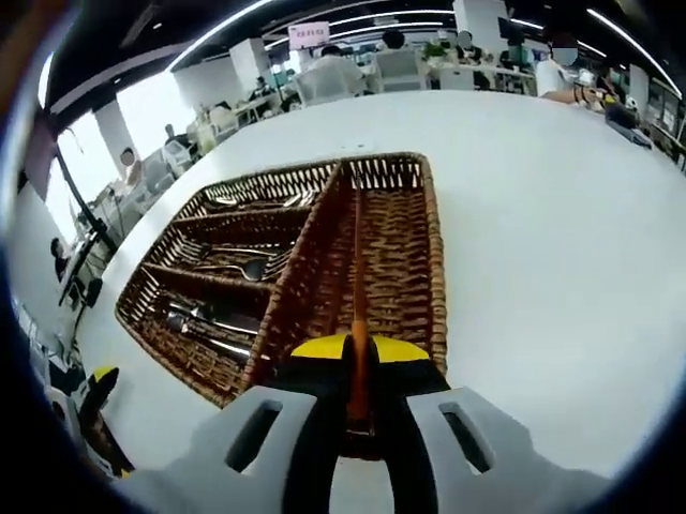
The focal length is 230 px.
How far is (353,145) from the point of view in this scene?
408 millimetres

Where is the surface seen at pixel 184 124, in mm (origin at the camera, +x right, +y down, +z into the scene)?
(-3336, -2245, 3091)

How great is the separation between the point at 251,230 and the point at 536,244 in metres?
0.297

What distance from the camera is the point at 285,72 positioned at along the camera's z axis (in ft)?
10.489

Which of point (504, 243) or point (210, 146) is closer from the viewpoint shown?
point (504, 243)

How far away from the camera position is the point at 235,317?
0.175 meters

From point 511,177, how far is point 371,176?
0.197m

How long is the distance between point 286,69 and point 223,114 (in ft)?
4.902

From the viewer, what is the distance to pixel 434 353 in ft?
0.287

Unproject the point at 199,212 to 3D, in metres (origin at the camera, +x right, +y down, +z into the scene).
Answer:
(-0.252, -0.043, 0.306)

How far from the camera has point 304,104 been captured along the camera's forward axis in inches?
73.49

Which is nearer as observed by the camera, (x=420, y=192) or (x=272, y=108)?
(x=420, y=192)

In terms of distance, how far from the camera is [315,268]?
0.587 feet

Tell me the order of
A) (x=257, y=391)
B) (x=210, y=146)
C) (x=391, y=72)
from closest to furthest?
(x=257, y=391) → (x=391, y=72) → (x=210, y=146)

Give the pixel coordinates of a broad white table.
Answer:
(557, 214)

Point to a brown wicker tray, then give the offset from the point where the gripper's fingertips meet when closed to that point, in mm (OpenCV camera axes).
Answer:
(434, 278), offset (32, -34, -12)

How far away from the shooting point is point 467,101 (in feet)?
1.876

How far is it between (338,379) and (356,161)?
22.3cm

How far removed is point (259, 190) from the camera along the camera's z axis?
29.8 centimetres
